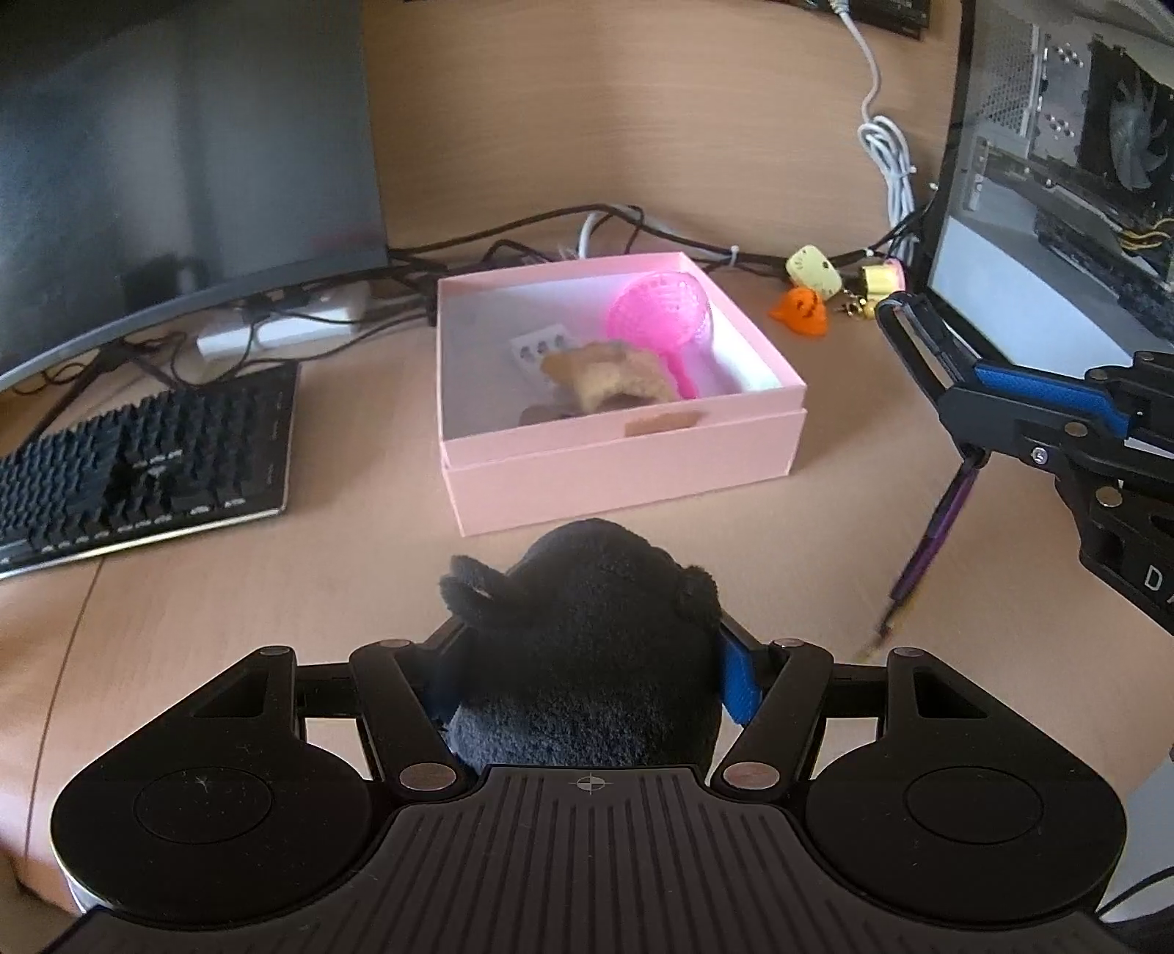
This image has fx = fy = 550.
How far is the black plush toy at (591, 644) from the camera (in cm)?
12.0
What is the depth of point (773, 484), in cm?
32.3
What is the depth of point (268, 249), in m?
0.34
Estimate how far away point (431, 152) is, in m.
0.42
